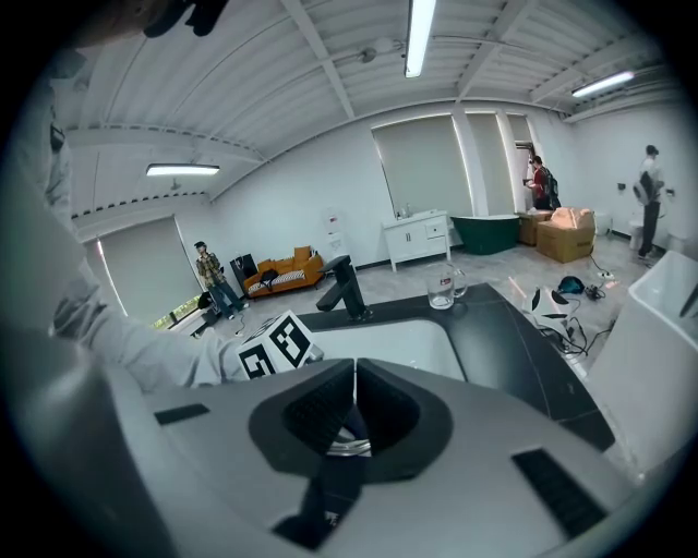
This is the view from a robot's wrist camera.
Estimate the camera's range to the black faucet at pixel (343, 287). 15.2 inches.
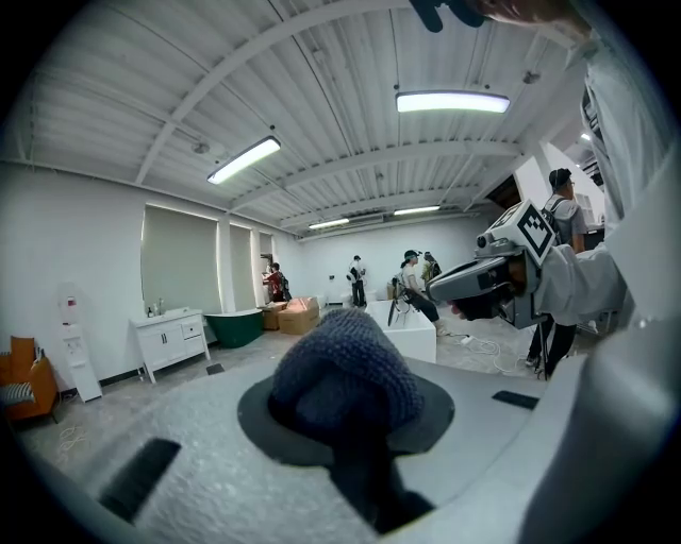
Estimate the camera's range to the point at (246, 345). 96.3 inches.
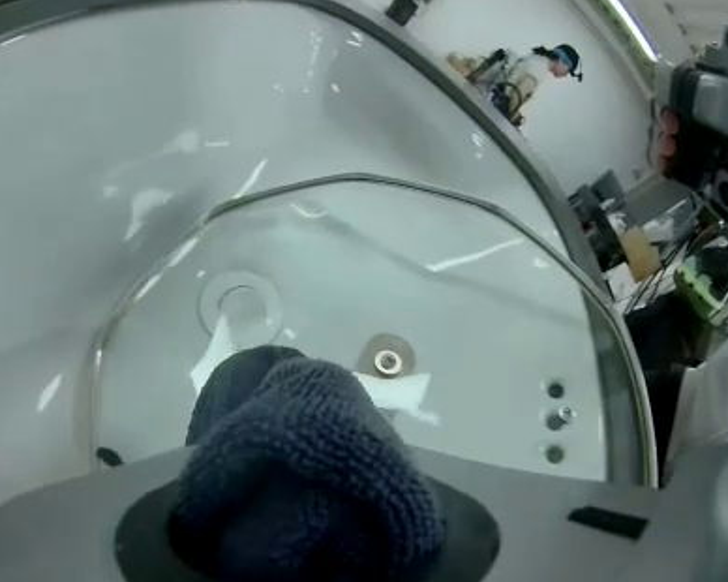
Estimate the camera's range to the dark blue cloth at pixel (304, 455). 2.2 inches.
